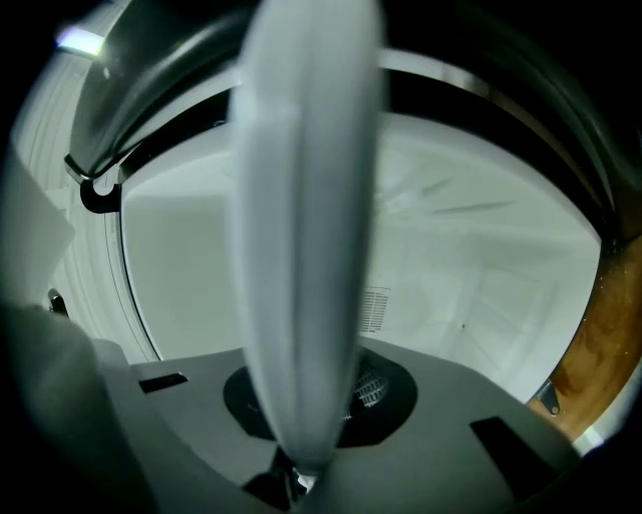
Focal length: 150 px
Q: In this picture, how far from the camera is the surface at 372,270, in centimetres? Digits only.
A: 26.2
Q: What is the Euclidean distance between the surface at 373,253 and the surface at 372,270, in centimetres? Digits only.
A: 3.1
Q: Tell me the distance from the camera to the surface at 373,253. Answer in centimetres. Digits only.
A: 25.6
